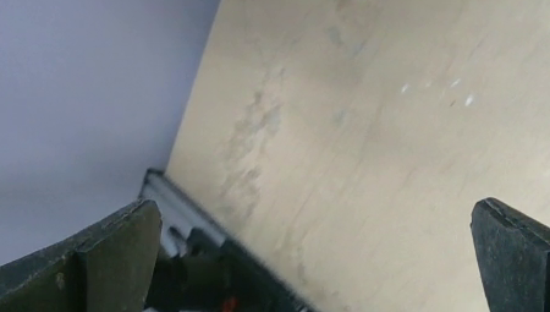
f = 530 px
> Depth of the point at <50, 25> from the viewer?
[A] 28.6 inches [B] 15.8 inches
[A]
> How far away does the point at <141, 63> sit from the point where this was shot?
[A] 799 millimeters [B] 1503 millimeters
[A]
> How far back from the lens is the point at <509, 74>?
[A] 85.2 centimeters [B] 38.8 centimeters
[B]
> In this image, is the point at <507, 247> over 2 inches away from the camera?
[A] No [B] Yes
[B]
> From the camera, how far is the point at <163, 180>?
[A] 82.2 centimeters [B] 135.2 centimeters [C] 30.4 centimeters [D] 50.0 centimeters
[A]
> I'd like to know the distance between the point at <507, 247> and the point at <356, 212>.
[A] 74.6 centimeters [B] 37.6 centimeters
[B]
